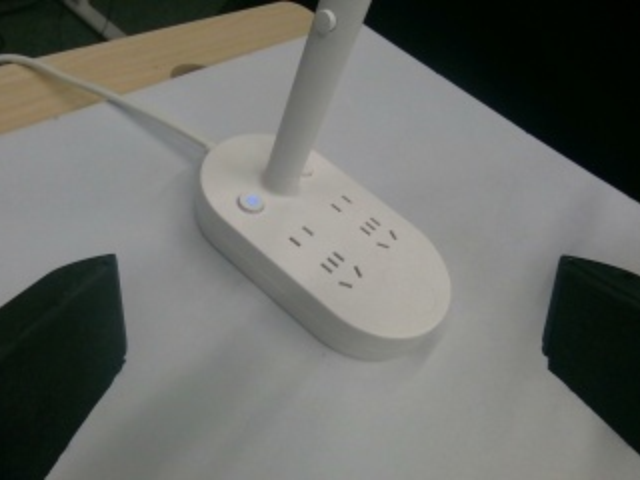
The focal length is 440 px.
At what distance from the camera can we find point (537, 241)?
1.252 ft

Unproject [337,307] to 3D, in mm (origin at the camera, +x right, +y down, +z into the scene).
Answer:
(9, 36, 235)

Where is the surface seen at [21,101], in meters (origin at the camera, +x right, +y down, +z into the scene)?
(-0.230, -0.107, 0.319)

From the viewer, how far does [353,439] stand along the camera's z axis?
0.226 meters

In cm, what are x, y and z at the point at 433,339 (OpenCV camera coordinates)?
(7.2, 6.3, 28.2)

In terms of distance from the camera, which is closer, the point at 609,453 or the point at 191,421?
the point at 191,421

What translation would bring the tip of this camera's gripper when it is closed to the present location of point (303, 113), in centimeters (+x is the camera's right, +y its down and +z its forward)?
(-1.2, -7.4, 11.5)

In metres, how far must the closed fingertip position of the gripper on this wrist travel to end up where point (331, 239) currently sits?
0.150

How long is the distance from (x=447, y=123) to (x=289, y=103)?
276 millimetres

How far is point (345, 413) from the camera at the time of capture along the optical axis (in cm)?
23.3

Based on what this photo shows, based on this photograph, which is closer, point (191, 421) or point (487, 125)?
point (191, 421)

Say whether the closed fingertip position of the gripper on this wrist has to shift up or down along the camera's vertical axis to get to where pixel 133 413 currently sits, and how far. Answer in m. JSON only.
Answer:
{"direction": "down", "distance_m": 0.074}

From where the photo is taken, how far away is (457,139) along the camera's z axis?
0.445 m

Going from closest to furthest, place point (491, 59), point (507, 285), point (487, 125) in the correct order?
1. point (507, 285)
2. point (487, 125)
3. point (491, 59)

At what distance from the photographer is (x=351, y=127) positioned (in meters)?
0.400

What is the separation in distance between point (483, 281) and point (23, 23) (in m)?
1.752

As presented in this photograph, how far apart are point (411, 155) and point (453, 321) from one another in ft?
0.557

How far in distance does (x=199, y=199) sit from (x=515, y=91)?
0.494 meters

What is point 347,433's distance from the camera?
226 millimetres

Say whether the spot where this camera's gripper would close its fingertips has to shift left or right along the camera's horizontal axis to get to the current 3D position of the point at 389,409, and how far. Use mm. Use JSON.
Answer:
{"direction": "right", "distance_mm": 35}

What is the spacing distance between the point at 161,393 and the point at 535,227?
0.336 metres

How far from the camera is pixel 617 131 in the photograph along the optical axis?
1.833 ft

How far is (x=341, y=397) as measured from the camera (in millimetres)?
237

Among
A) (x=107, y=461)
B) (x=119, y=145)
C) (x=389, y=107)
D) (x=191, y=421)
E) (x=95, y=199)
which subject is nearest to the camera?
(x=107, y=461)

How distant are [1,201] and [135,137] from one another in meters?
0.098

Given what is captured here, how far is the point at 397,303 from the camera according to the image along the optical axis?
0.250 meters
